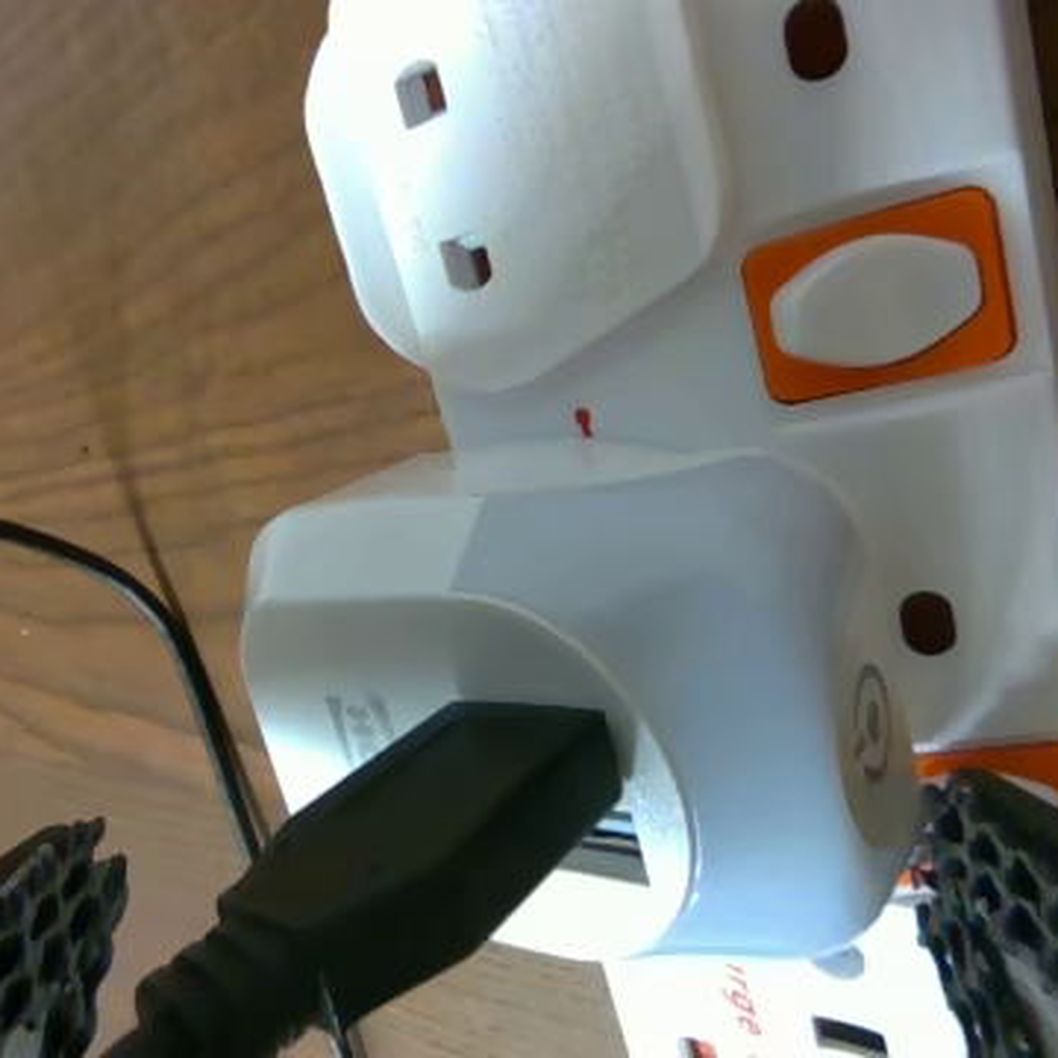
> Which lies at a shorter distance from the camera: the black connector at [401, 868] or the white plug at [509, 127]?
The black connector.
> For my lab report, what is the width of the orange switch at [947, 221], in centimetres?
Roughly 1.5 centimetres.
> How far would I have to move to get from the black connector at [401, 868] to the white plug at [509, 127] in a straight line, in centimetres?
Roughly 7.3 centimetres.
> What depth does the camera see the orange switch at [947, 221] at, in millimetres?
Roughly 84 millimetres.
